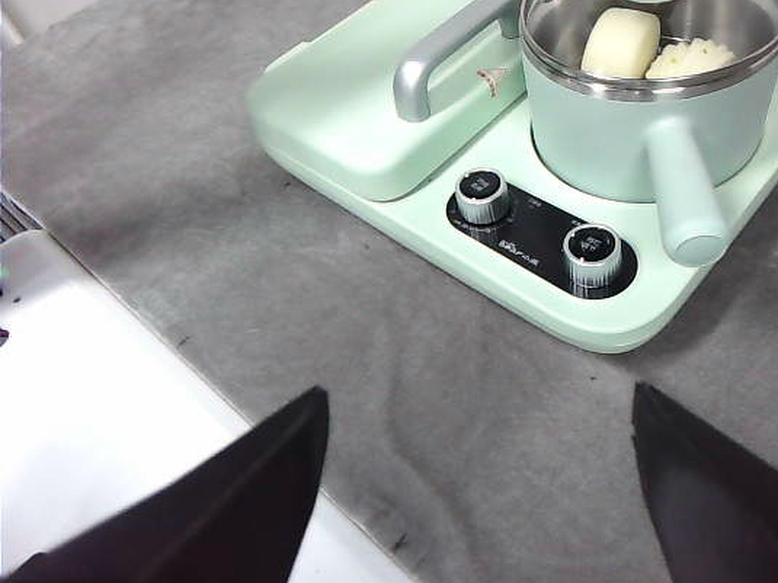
The TCP must translate sideways to align with the smooth oblong bun seen at 621,47, by 8.8 centimetres right.
The smooth oblong bun seen at 621,47 lies ahead of the gripper tips, along the gripper axis, by 31.5 centimetres.
The up/down offset of the smooth oblong bun seen at 621,47 from the tool axis, in the end effector's frame, is 4.2 centimetres up.
